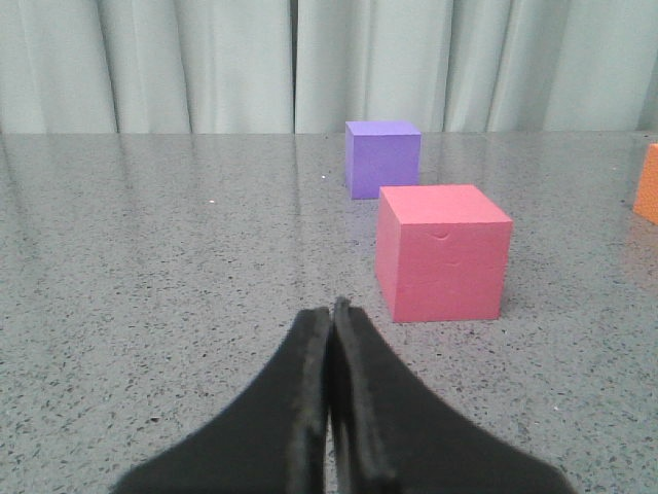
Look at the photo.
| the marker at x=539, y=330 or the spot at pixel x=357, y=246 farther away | marker not visible |
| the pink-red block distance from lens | 26.6 centimeters |
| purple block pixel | x=382, y=156 |
